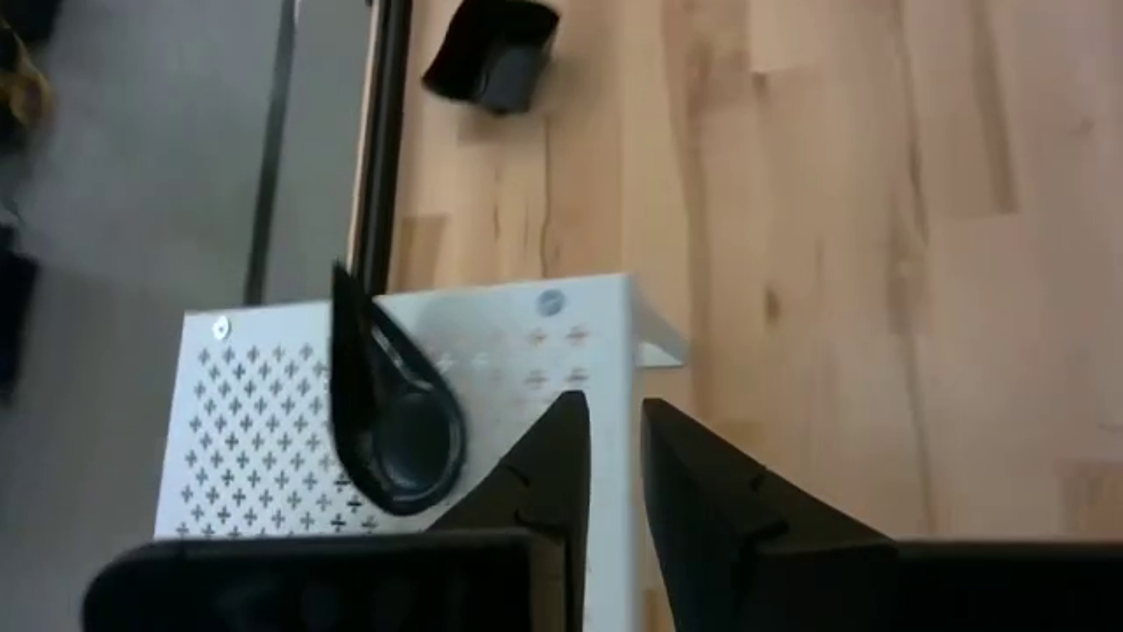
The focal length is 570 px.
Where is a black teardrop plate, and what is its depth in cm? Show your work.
Location: (395, 413)
Edges: (332, 319), (439, 498)
Size in the image = √((439 − 332)² + (498 − 319)²) = 209 px
Actual size ≈ 7.8 cm
Depth = focal length × actual size ÷ size in the image = 570 × 7.8 ÷ 209 = 21.3 cm
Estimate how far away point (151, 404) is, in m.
1.73
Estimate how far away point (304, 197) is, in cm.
167.9
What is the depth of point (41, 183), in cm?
217.2
